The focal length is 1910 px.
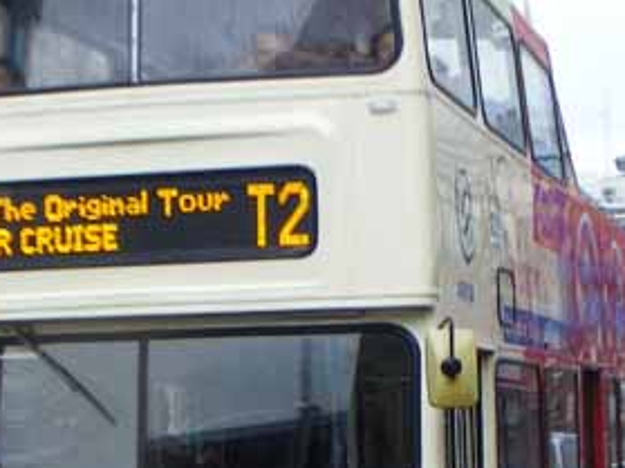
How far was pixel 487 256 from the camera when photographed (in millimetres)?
8693

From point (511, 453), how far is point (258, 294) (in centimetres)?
212

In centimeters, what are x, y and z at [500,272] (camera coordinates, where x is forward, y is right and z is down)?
(899, 89, 18)

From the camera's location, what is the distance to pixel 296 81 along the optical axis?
7.69 meters

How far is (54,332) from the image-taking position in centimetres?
774

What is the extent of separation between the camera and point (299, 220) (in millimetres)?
7571

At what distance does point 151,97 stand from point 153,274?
73 centimetres

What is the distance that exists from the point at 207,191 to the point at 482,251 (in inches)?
59.6

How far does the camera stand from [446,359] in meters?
7.20

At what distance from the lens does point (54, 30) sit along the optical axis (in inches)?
317

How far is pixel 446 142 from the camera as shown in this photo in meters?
8.08

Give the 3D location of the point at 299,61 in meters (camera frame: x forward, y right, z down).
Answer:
(7.77, -0.05, -0.69)

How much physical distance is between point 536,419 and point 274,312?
2.75m

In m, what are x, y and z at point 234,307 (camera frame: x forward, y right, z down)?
(7.51, -0.31, 0.29)

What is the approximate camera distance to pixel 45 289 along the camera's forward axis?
7.73 m

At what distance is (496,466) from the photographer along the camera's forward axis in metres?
8.62

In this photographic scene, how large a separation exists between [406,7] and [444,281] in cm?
111

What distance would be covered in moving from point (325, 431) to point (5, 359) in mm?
1367
